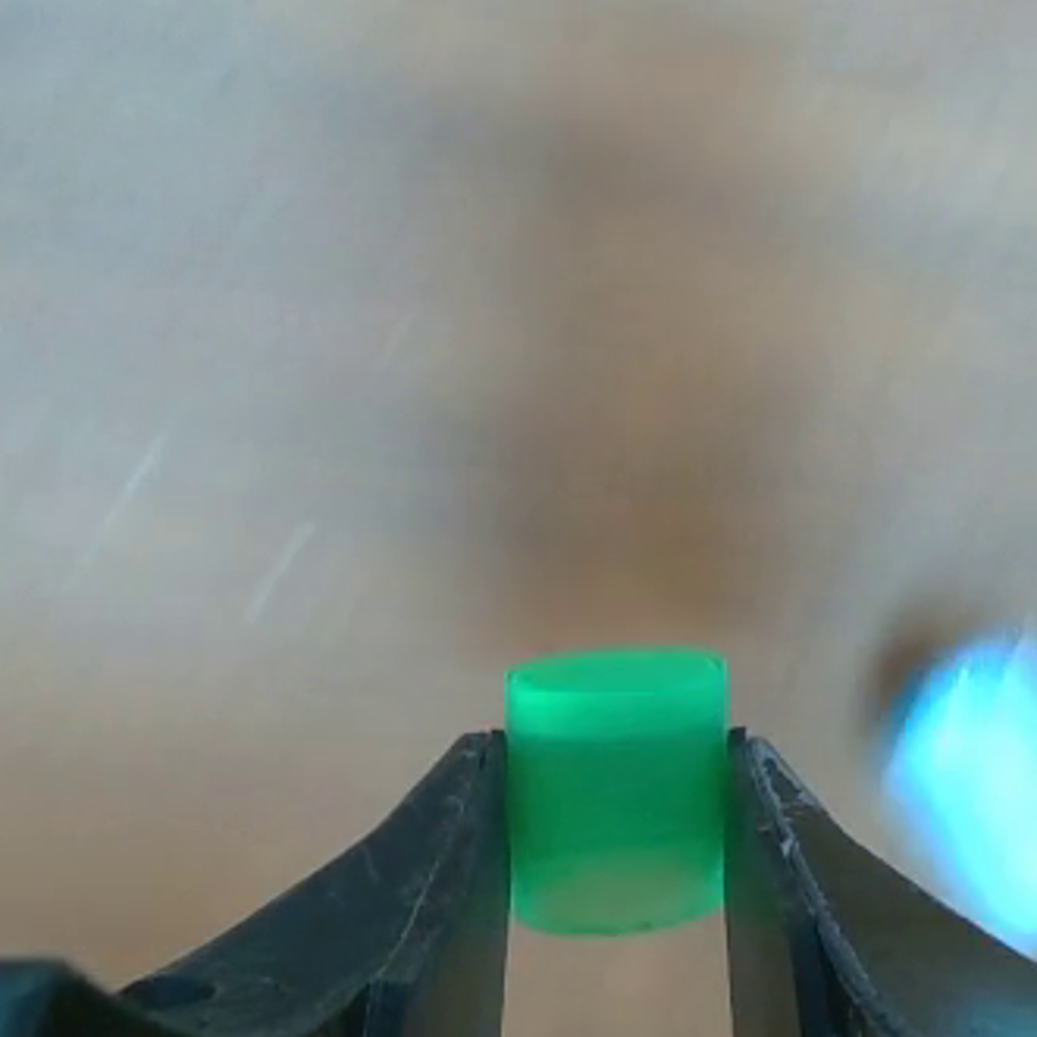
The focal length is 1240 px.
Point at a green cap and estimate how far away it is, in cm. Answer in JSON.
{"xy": [621, 728], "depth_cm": 13.4}
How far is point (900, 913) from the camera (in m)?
0.091
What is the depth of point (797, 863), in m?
0.101
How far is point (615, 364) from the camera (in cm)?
17.3
